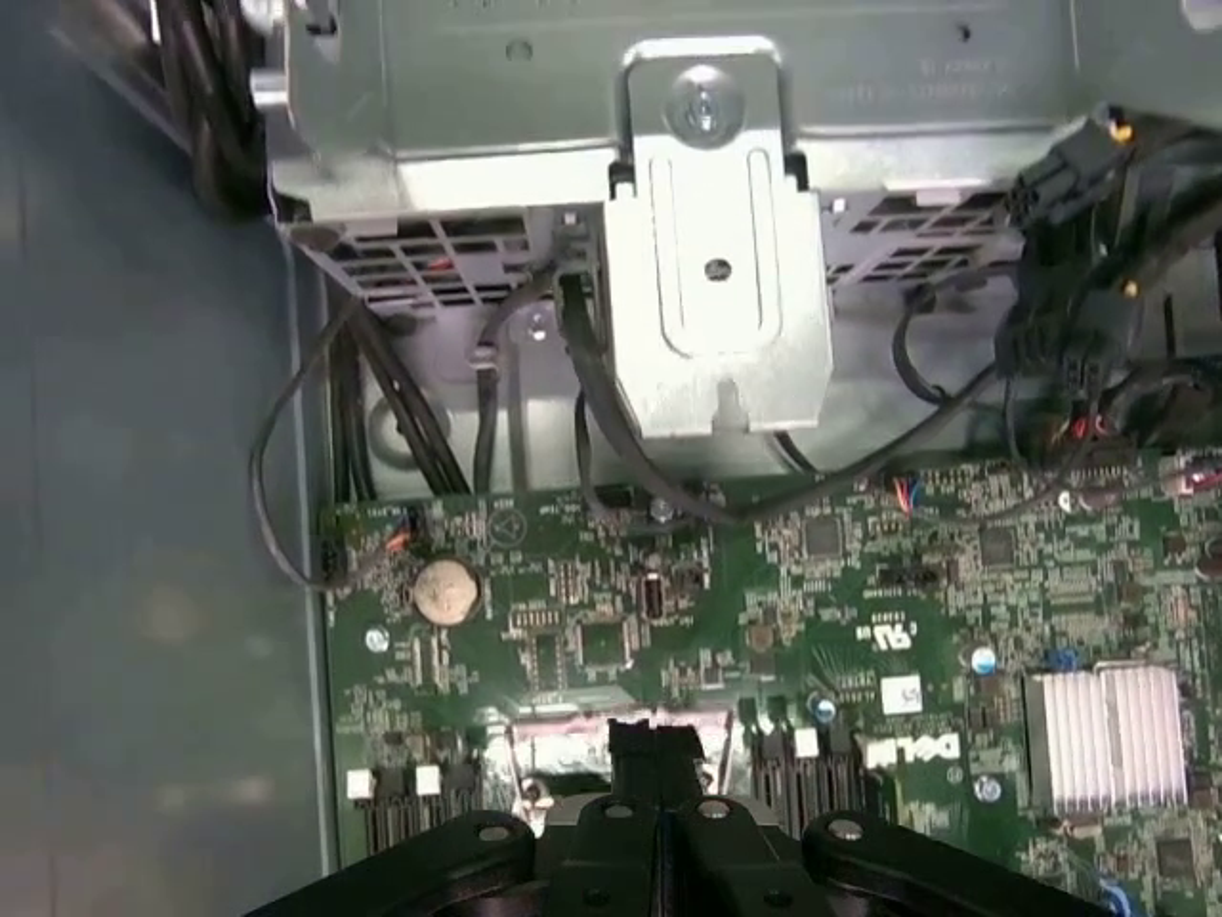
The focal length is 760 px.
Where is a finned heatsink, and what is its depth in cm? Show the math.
Position in the image: (1104, 736)
Opposite edges: (1030, 745), (1181, 734)
Size in the image = √((1181 - 1030)² + (745 - 734)²) = 151 px
Actual size ≈ 4.9 cm
Distance from the camera = focal length × actual size / size in the image = 760 × 4.9 / 151 = 24.7 cm
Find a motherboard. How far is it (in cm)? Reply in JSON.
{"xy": [999, 686], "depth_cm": 24.8}
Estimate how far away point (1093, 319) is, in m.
0.165
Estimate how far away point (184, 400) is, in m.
0.177
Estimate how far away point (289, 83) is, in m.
0.107
